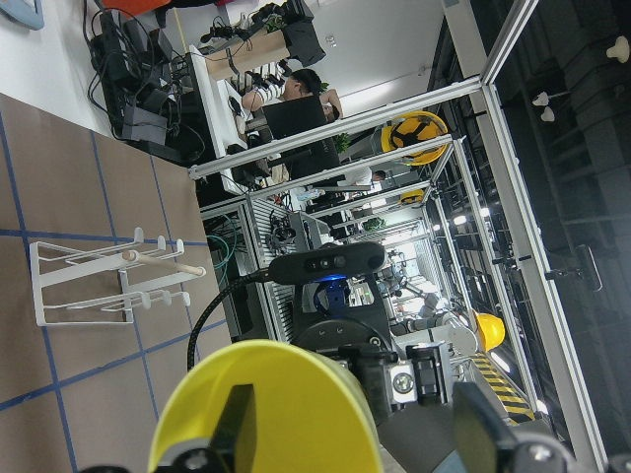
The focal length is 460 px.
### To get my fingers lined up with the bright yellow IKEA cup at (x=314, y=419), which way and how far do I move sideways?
14 millimetres left

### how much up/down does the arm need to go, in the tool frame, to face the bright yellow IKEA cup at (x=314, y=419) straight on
5 millimetres down

